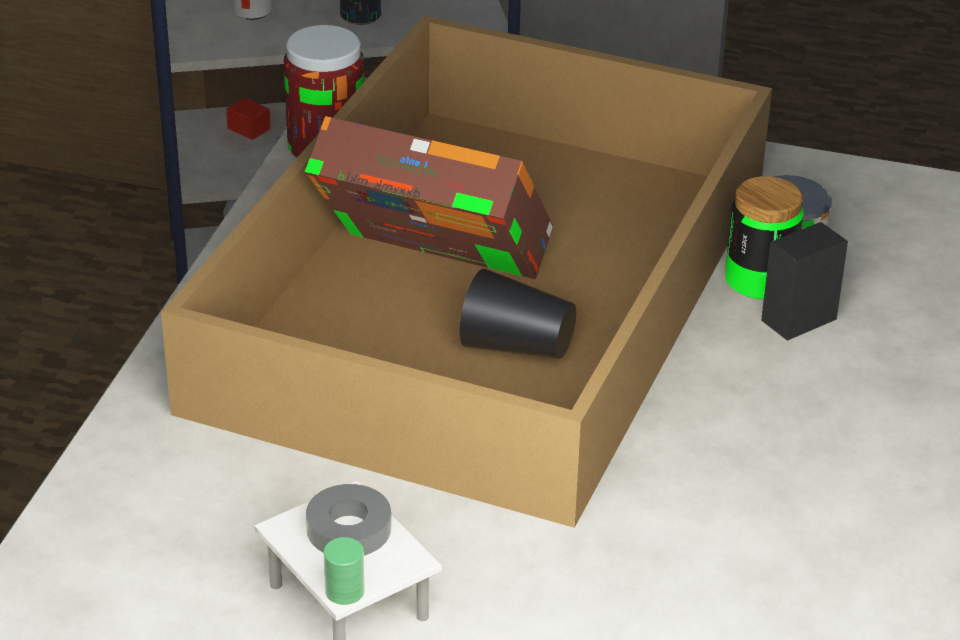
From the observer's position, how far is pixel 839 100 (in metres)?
4.19

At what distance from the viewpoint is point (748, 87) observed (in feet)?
7.30

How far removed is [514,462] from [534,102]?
2.039 ft

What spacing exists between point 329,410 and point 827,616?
0.47 m

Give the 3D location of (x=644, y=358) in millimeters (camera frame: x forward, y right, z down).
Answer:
(1951, 152, 36)

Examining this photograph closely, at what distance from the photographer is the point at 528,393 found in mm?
1992

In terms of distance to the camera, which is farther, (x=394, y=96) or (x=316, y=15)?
(x=316, y=15)

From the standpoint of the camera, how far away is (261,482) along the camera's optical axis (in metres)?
1.89

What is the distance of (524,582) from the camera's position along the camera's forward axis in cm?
179.2

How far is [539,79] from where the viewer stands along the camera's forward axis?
231.4 centimetres

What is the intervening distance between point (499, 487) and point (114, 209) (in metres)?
2.13

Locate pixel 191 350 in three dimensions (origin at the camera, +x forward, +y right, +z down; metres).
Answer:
(1.905, -0.261, 0.028)

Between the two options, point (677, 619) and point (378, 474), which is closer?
point (677, 619)

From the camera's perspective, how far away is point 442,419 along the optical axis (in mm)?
1834

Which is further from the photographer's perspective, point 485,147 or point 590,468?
point 485,147

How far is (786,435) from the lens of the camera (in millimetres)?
1953

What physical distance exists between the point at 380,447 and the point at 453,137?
1.882 feet
